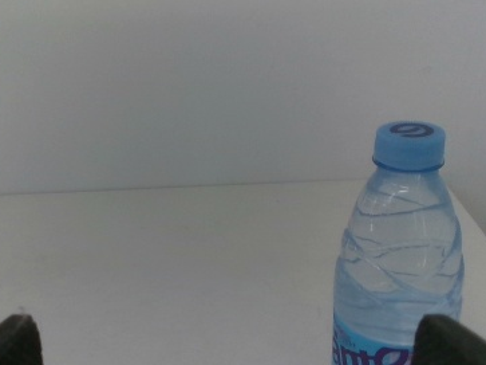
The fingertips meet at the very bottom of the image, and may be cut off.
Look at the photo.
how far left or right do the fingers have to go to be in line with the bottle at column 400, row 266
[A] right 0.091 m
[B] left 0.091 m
A
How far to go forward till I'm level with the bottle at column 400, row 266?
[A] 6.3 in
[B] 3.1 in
A
